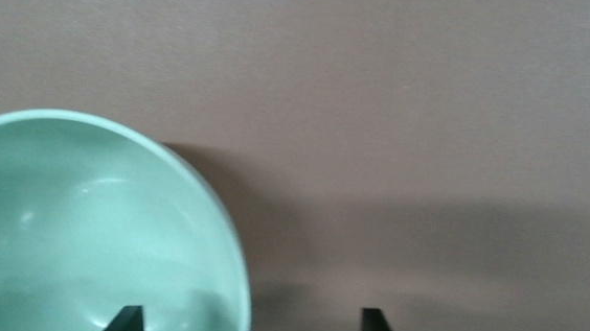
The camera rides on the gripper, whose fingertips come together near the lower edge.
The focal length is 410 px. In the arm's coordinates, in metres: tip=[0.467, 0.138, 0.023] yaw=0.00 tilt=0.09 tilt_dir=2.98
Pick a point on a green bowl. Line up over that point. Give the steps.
Green bowl: pixel (71, 234)
Going straight down, the gripper lands at: (256, 319)
Gap right in the picture ≈ -0.094 m
Gap up in the picture ≈ 0.028 m
Picture right, in the arm's axes = (cos(yaw), sin(yaw)) = (cos(0.00), sin(0.00)) = (1.000, 0.000)
Picture up, in the arm's axes = (-sin(yaw), cos(yaw)) = (0.000, 1.000)
Move = gap right × picture right + gap up × picture up = -0.094 × (1.000, 0.000) + 0.028 × (0.000, 1.000) = (-0.094, 0.028) m
Goal = tip + move = (0.467, 0.138) + (-0.094, 0.028) = (0.373, 0.166) m
Distance to move = √((-0.094)² + 0.028²) = 0.098 m
Lined up before moving (within 0.02 m)? 0.098 ≥ 0.02, so no
